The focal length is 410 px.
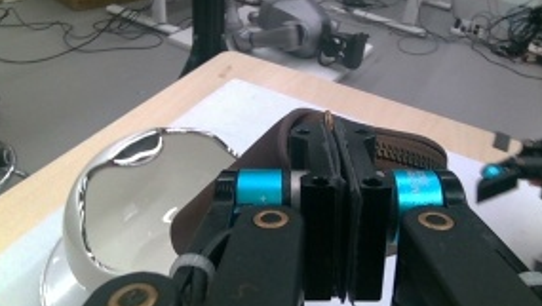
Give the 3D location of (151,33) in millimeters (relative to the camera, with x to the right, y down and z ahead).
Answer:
(-598, -601, 2101)

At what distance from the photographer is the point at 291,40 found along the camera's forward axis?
1819 mm

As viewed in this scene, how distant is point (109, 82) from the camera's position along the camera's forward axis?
5.591ft

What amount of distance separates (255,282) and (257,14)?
2.19 meters

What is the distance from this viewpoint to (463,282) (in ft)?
0.19

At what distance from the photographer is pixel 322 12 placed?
1906 millimetres

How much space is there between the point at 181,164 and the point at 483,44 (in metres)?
2.55

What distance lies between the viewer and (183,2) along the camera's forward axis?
2418mm

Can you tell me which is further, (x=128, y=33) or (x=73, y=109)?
(x=128, y=33)

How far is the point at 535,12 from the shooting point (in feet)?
7.83

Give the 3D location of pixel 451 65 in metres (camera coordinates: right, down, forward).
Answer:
(0.956, -0.463, 2.130)

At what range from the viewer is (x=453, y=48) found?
231.9 centimetres

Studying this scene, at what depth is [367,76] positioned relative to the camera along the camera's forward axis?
193.2cm

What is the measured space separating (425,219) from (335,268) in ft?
0.08

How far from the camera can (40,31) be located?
200.9 cm

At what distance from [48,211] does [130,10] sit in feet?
6.83

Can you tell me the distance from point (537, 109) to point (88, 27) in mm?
2192

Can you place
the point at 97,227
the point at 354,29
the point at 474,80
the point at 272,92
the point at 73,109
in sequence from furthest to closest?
1. the point at 354,29
2. the point at 474,80
3. the point at 73,109
4. the point at 272,92
5. the point at 97,227

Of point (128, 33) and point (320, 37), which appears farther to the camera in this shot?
point (128, 33)

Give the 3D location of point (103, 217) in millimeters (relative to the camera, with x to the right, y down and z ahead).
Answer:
(-112, 43, 282)

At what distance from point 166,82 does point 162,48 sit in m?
0.32

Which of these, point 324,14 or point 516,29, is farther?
point 516,29

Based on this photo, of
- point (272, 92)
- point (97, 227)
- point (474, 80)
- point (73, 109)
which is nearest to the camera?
point (97, 227)
